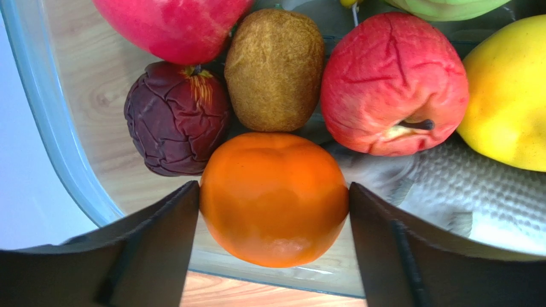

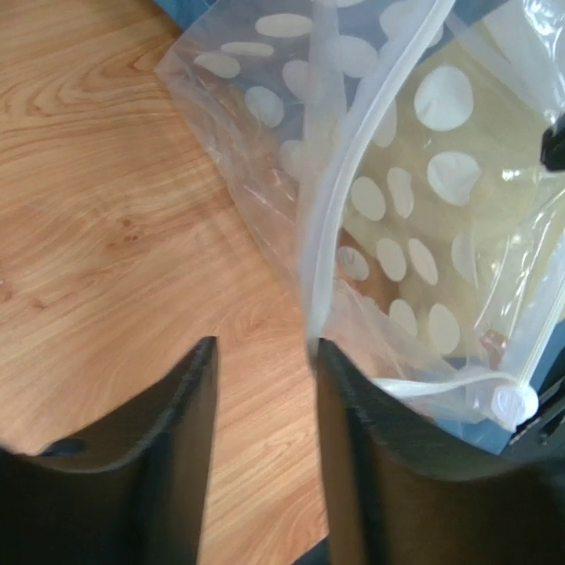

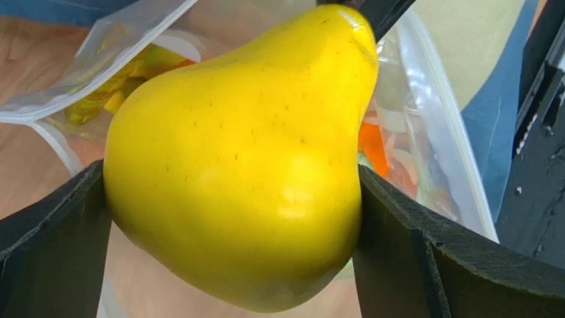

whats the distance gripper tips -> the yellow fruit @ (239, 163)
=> 0.038 m
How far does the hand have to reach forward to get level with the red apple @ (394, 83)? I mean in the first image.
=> 0.009 m
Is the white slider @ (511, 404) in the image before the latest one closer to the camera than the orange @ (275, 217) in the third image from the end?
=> no
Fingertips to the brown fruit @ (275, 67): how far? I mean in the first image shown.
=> 0.064 m
